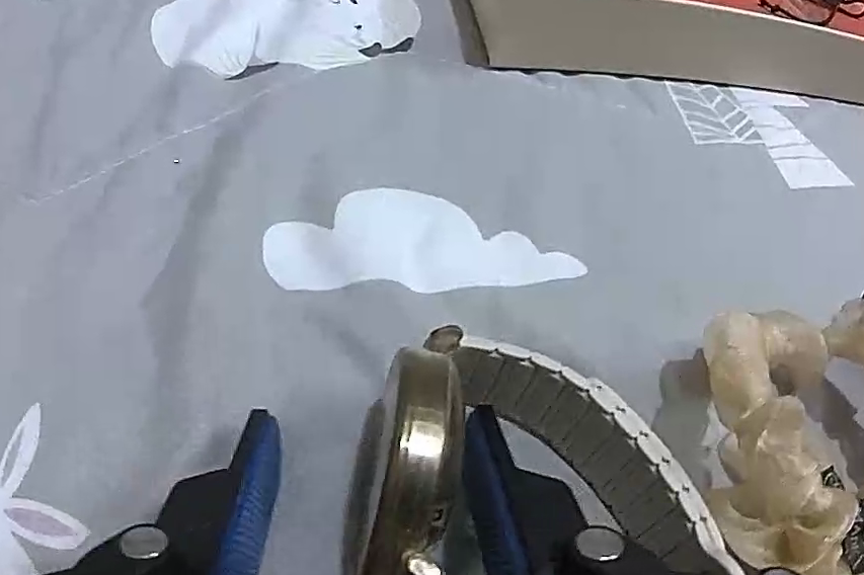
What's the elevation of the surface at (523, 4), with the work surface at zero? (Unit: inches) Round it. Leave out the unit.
1
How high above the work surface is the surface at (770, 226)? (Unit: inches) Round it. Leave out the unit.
0
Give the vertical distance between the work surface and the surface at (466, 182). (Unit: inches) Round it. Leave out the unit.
0
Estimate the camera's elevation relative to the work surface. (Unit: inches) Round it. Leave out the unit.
5
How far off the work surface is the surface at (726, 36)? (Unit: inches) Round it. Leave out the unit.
1
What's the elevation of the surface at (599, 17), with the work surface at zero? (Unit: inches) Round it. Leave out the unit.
1
